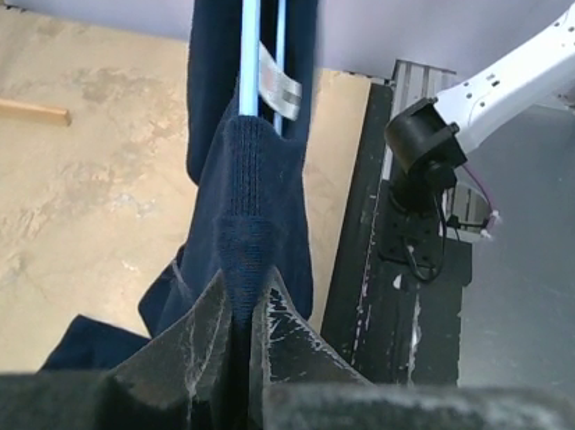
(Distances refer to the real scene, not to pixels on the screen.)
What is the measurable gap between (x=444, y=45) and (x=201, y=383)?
86.4 centimetres

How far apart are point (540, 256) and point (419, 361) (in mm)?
223

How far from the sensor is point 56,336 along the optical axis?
1.897ft

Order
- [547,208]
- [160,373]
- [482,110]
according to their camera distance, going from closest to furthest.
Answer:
[160,373] < [482,110] < [547,208]

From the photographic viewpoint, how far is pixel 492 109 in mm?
568

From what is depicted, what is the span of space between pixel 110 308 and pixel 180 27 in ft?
1.800

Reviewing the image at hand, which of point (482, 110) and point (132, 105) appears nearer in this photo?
point (482, 110)

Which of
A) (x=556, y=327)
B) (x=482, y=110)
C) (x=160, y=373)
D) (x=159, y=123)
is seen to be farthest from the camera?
(x=159, y=123)

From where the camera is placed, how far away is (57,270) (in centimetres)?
62.5

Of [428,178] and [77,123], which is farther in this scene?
[77,123]

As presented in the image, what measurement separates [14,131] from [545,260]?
731 millimetres

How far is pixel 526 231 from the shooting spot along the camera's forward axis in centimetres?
70.0

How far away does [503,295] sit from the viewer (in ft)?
2.100

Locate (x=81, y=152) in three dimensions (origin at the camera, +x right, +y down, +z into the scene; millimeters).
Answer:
(-285, -87, 739)

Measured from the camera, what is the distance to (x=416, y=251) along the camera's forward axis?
26.22 inches

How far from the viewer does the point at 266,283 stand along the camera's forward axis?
12.2cm

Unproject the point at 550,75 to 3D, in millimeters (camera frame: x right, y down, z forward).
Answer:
(271, -144, 552)

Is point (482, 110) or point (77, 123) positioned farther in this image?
point (77, 123)

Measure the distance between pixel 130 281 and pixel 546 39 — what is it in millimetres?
525

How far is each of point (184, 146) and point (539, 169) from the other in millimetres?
506

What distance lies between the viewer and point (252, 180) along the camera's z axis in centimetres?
12.3

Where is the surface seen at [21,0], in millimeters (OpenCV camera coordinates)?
(-497, -400, 976)

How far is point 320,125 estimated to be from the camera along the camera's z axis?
2.640 ft
